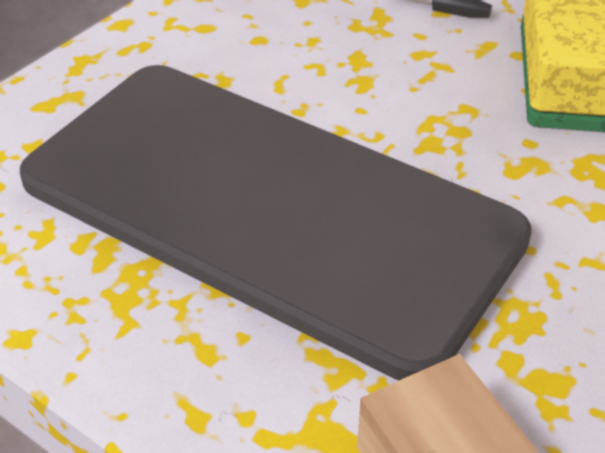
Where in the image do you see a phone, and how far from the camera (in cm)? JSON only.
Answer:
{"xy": [285, 217], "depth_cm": 28.5}

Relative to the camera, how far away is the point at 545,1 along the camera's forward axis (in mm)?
330

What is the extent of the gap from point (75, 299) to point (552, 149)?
0.505ft

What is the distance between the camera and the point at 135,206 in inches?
11.35

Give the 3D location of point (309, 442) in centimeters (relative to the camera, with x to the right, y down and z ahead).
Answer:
(0.2, 5.2, 24.2)

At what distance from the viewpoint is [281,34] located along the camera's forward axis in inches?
14.34

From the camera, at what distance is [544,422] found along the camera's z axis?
9.70 inches

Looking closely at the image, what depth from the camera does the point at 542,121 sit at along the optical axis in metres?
0.32

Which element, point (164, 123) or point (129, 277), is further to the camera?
point (164, 123)

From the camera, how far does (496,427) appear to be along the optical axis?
0.727 ft

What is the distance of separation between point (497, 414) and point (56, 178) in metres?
0.15

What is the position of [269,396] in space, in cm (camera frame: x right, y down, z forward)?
(-0.8, 4.2, 25.2)

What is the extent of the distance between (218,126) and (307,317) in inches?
3.19

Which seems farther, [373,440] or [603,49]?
[603,49]

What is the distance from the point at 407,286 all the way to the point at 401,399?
0.152ft

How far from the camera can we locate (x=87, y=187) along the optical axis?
294 mm

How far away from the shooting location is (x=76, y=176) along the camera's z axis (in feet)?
0.97

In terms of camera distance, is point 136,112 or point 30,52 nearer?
point 136,112
